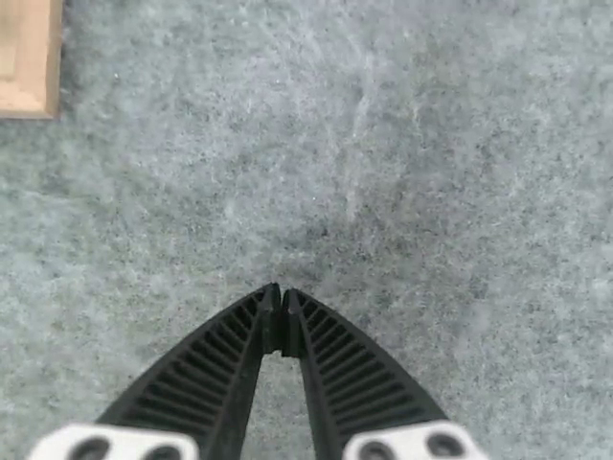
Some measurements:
Depth to the surface at (465, 127), please. Answer in mm.
Answer:
About 172 millimetres
please estimate depth for the surface at (405, 186)
Answer in mm.
Answer:
About 166 millimetres
If I drew a straight line from the surface at (405, 186) to the surface at (465, 127), how long would it be (mm)?
Answer:
About 35 millimetres
How far is the surface at (294, 361) from where the picture was taken (mm)?
Answer:
About 155 millimetres
Determine whether the surface at (12, 351) is located at a distance greater than 60 millimetres from the camera.
Answer:
Yes
In this image, is the surface at (304, 112) over 300 millimetres away from the camera?
Answer:
No
Where along the depth axis is the surface at (324, 208), counting from the camera (mm)?
Answer:
About 160 millimetres
If I'm looking through this camera, how far away is the surface at (424, 148) (mm)?
Answer:
About 168 millimetres
